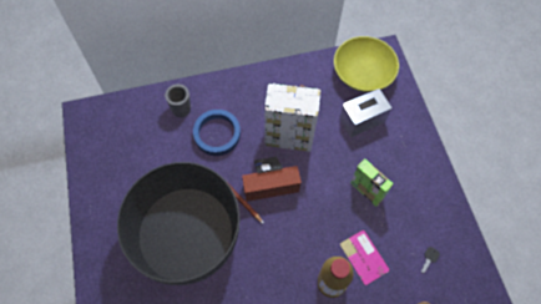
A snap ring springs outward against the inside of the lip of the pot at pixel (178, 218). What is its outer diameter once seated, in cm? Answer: Around 21 cm
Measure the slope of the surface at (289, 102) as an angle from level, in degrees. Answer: Around 0 deg
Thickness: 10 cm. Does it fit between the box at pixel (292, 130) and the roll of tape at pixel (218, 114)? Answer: No
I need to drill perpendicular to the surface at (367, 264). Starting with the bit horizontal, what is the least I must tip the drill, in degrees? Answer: Around 90 deg
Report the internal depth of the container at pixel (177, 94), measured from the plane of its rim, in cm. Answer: Around 6 cm
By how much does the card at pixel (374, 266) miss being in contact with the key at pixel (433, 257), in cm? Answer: Around 6 cm
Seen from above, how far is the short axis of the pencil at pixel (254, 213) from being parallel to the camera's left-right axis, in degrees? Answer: Around 45 deg
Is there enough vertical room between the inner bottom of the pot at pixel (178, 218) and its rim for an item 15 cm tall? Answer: No
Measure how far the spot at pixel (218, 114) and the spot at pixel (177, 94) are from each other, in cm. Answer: Around 10 cm
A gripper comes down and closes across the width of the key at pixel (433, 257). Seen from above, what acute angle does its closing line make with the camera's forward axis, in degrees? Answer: Around 54 deg
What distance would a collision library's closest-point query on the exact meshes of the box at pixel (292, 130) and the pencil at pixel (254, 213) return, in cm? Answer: Around 11 cm
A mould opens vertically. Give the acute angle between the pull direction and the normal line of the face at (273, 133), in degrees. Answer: Around 90 deg
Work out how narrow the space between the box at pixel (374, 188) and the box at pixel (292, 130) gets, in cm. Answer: Around 10 cm
